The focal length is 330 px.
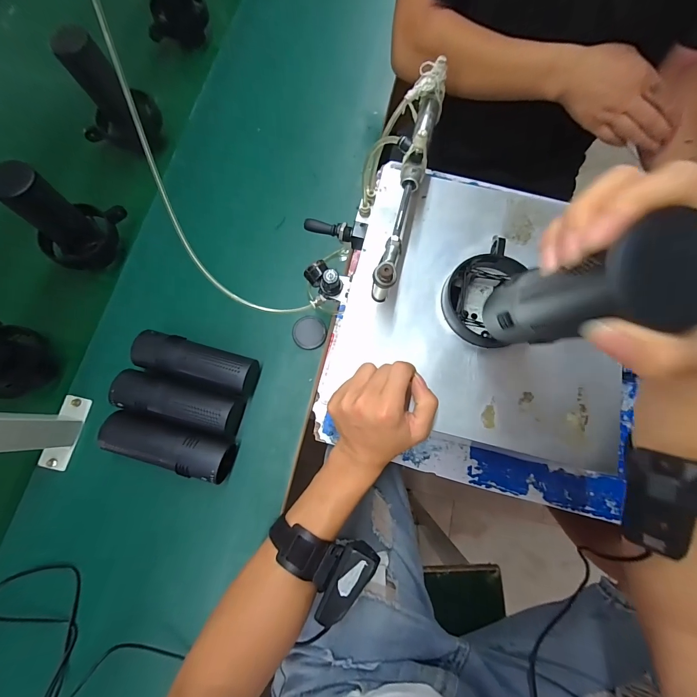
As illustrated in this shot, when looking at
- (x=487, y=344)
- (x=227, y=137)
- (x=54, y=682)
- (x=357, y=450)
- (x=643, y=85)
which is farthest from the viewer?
(x=227, y=137)

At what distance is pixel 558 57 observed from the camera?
0.47 metres

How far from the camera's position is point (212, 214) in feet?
1.68

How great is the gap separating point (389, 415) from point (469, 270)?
0.19 meters

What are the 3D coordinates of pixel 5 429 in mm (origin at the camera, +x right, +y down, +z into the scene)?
(-417, 98, 401)

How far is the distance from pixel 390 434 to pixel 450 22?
0.57 meters

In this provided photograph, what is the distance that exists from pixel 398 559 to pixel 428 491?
746 millimetres

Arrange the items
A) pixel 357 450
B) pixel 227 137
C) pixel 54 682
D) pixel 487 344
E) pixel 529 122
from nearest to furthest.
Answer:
pixel 357 450, pixel 487 344, pixel 54 682, pixel 227 137, pixel 529 122

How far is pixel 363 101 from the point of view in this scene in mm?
638

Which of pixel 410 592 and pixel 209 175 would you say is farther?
pixel 209 175

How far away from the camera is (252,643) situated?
0.857ft

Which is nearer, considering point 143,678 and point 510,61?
point 143,678

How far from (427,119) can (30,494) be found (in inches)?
27.20

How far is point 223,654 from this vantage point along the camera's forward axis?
0.847 feet

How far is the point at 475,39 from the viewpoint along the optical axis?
0.48m

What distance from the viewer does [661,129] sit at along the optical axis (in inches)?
18.80

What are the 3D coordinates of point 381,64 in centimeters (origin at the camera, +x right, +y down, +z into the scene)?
(6.6, -57.7, 66.9)

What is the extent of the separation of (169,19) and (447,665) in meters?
1.09

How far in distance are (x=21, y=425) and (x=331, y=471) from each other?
409 millimetres

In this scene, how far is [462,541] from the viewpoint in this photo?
1118mm

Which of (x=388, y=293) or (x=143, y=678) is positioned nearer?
(x=388, y=293)

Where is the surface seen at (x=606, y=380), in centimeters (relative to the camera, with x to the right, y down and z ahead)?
(26.4, 3.3, 33.7)

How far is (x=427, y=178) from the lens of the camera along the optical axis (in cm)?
40.4
